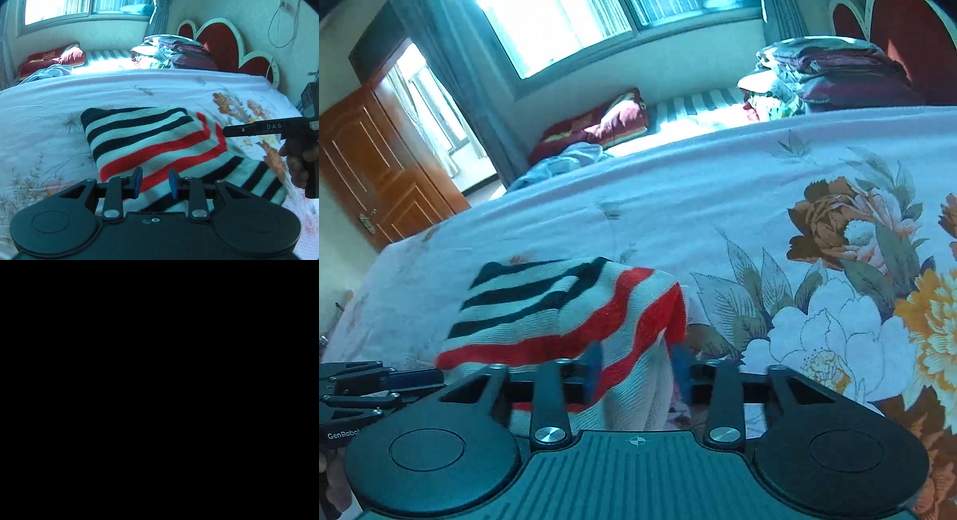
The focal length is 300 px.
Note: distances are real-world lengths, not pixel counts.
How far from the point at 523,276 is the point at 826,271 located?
0.878 feet

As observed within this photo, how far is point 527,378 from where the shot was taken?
85 mm

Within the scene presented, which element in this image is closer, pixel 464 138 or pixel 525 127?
pixel 525 127

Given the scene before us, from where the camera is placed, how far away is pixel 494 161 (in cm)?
175.4

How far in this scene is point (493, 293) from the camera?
0.270 metres

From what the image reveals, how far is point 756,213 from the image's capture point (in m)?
0.258

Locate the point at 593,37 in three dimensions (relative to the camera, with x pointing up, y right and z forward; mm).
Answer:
(1476, -274, 1402)

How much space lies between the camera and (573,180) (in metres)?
0.445

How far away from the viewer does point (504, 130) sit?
1675mm

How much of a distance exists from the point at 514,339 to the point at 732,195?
0.795ft

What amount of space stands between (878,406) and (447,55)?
221.0 cm

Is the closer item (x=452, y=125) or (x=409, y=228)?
(x=409, y=228)

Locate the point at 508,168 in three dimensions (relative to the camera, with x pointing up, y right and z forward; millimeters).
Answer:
(730, -874, 1780)

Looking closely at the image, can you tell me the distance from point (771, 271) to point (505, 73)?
207.2 cm

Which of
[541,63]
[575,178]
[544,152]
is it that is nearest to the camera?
[575,178]

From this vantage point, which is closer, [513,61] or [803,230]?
[803,230]

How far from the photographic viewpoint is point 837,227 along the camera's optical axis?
0.211 metres

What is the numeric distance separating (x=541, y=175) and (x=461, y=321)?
0.642 metres

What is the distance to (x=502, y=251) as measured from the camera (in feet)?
1.282

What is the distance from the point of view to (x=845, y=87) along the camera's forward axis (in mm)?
529

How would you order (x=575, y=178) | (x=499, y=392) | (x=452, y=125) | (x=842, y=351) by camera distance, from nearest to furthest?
(x=499, y=392) < (x=842, y=351) < (x=575, y=178) < (x=452, y=125)

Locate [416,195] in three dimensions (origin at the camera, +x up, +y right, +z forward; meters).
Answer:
(0.683, -1.873, 1.934)

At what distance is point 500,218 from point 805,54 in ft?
3.068
